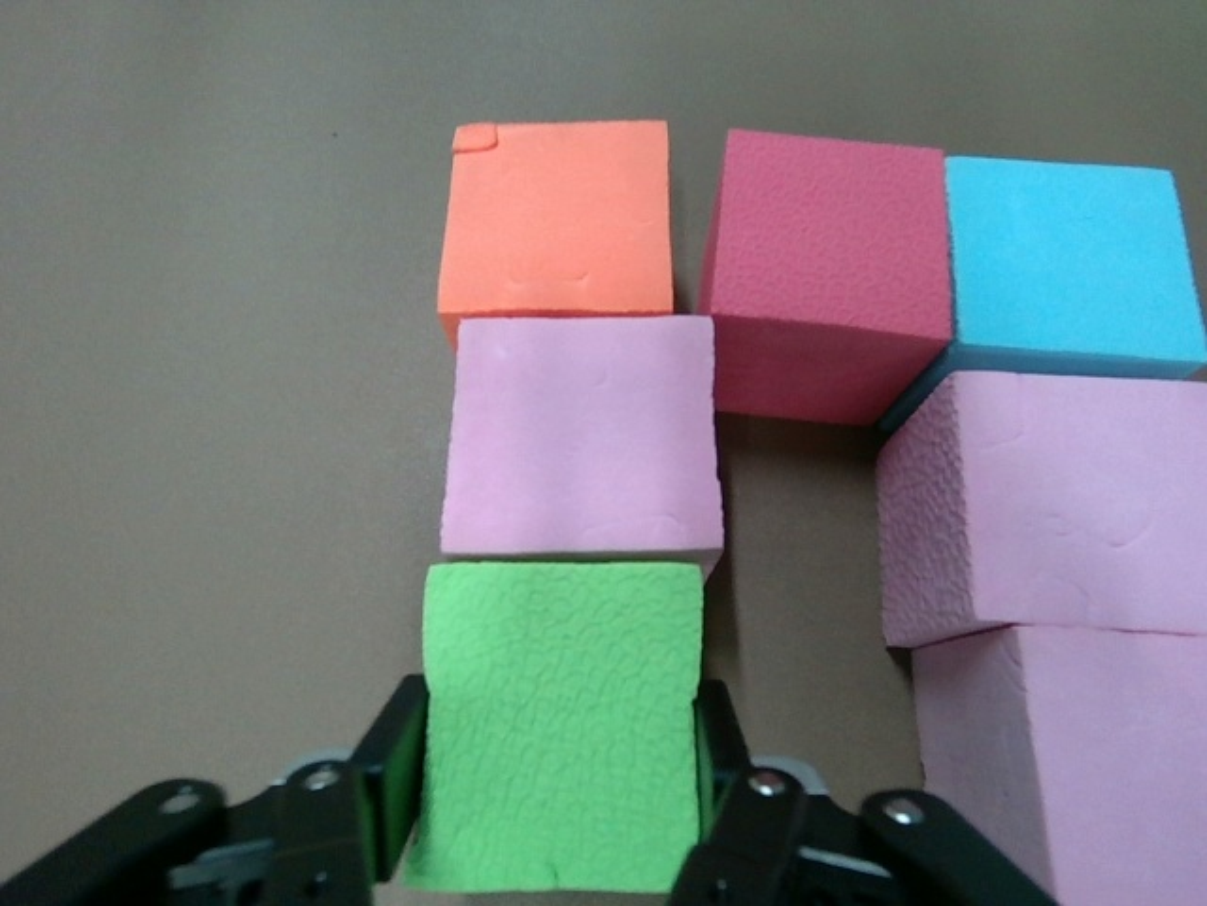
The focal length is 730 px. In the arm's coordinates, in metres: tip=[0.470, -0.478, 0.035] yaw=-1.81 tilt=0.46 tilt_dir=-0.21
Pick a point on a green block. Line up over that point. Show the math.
Green block: pixel (557, 725)
Going straight down, the gripper lands at: (563, 737)
Error right in the picture: about 0.000 m
Error up in the picture: about 0.002 m
Picture right, in the arm's axes = (cos(yaw), sin(yaw)) = (cos(-1.81), sin(-1.81)) = (-0.237, -0.972)
Picture up, in the arm's axes = (-sin(yaw), cos(yaw)) = (0.972, -0.237)
Move = error right * picture right + error up * picture up = 0.000 * (-0.237, -0.972) + 0.002 * (0.972, -0.237) = (0.002, 0.000) m
Target = tip + move = (0.470, -0.478) + (0.002, 0.000) = (0.472, -0.478) m
Distance to move = sqrt(0.002^2 + 0.000^2) = 0.002 m
Lined up before the move (within 0.02 m)? 0.002 < 0.02, so yes
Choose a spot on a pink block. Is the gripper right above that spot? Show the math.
Pink block: pixel (579, 433)
Going straight down, the gripper lands at: (563, 737)
Error right in the picture: about 0.005 m
Error up in the picture: about 0.066 m
Picture right, in the arm's axes = (cos(yaw), sin(yaw)) = (cos(-1.81), sin(-1.81)) = (-0.237, -0.972)
Picture up, in the arm's axes = (-sin(yaw), cos(yaw)) = (0.972, -0.237)
Move = error right * picture right + error up * picture up = 0.005 * (-0.237, -0.972) + 0.066 * (0.972, -0.237) = (0.063, -0.021) m
Target = tip + move = (0.470, -0.478) + (0.063, -0.021) = (0.533, -0.499) m
Distance to move = sqrt(0.063^2 + (-0.021)^2) = 0.066 m
Lined up (within 0.02 m)? 0.066 >= 0.02, so no
